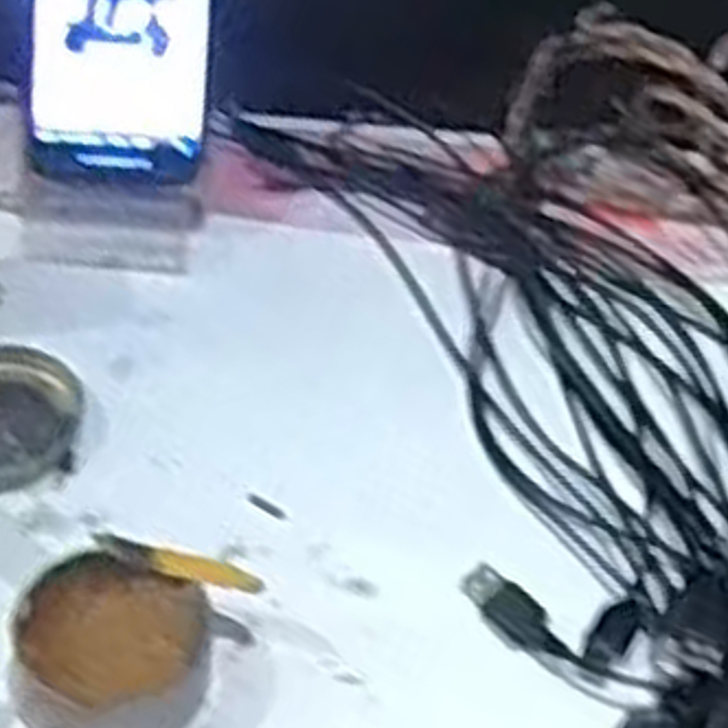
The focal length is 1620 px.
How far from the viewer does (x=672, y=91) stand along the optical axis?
69.9cm

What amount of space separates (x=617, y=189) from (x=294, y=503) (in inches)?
8.90

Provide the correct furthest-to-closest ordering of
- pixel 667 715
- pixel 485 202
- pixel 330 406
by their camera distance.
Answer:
pixel 485 202
pixel 330 406
pixel 667 715

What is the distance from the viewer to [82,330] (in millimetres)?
644

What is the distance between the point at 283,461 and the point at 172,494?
0.044 metres

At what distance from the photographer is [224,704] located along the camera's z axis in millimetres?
530

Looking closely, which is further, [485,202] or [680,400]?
[485,202]

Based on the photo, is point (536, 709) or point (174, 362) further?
point (174, 362)

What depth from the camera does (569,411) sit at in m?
0.632

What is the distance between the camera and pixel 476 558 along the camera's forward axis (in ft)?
1.890

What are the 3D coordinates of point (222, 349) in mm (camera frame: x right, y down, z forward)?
(-56, -6, 641)

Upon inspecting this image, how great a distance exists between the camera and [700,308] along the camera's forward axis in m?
0.668

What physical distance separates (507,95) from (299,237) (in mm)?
127

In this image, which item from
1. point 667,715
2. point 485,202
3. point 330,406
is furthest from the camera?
point 485,202

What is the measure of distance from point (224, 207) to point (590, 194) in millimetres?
160

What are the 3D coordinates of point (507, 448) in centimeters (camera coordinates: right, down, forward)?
(5.4, 3.2, 61.7)

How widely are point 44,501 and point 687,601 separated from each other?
0.751 feet

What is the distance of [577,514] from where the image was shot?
594 millimetres

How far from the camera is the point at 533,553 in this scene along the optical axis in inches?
22.81

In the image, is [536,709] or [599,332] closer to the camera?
[536,709]

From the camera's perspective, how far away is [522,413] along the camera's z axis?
63.0 cm

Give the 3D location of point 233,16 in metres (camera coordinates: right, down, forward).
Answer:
(-0.060, -0.159, 0.734)

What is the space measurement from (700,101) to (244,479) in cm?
26.3
